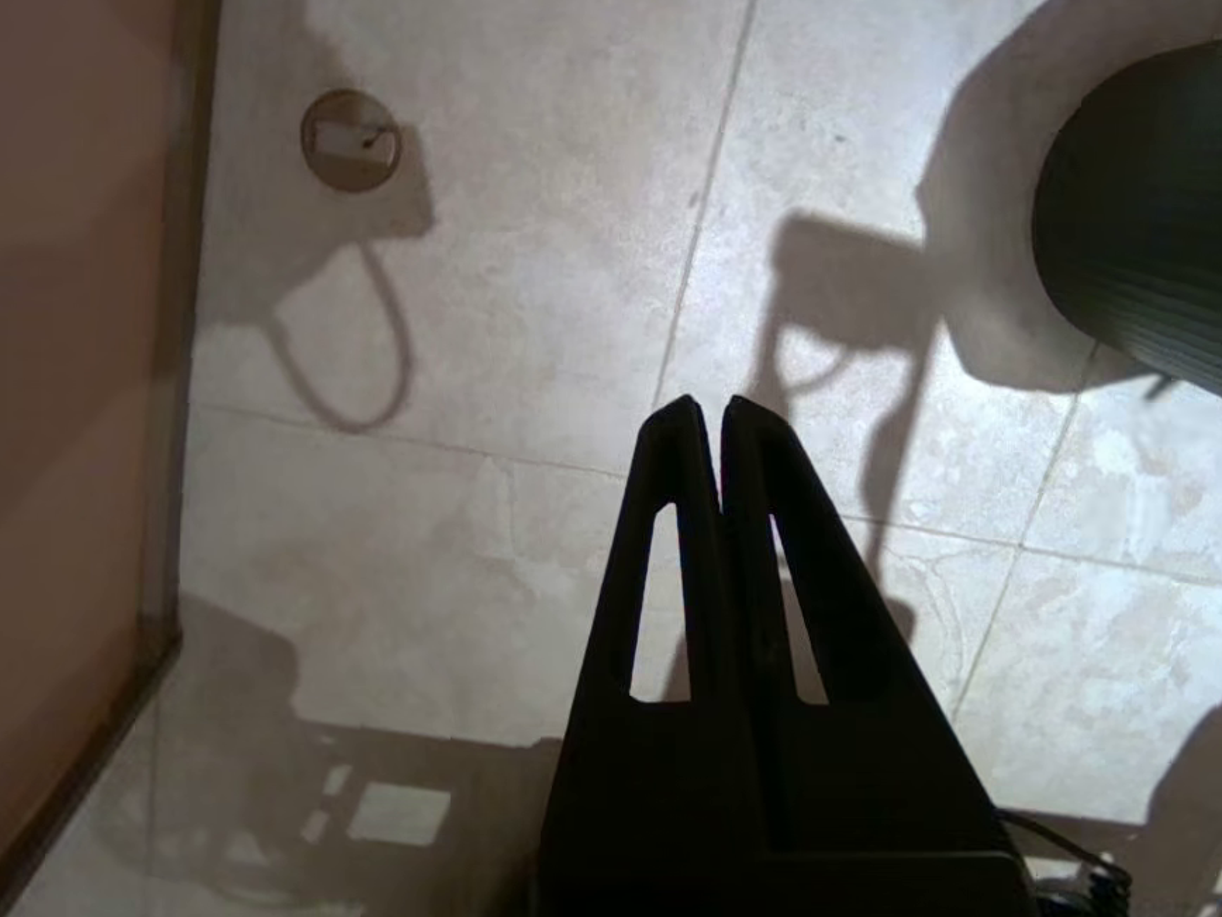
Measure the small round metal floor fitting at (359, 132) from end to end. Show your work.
Physical size: about 5.9 cm
Endpoints: (311, 170), (387, 112)
Apparent size = sqrt((387 - 311)^2 + (170 - 112)^2) = 96 px
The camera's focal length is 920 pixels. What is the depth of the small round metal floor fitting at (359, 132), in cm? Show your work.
Distance from the camera = focal length * physical size / apparent size = 920 * 5.9 / 96 = 56.5 cm
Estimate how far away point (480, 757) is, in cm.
71.0
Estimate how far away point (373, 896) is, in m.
0.742
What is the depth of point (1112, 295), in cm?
54.5
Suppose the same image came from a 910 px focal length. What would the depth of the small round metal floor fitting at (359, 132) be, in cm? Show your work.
Distance from the camera = focal length * physical size / apparent size = 910 * 5.9 / 96 = 55.9 cm
